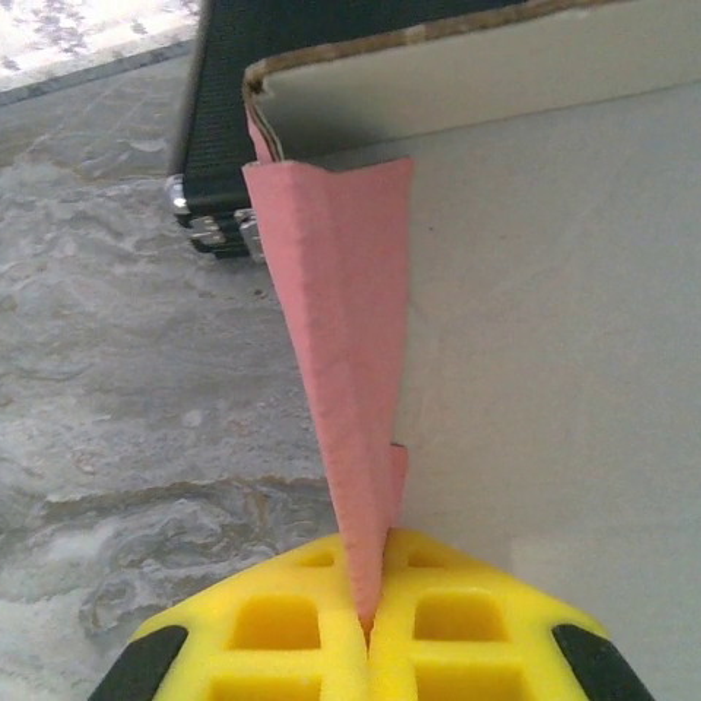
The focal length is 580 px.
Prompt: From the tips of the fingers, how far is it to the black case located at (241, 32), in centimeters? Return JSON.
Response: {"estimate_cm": 37.4}

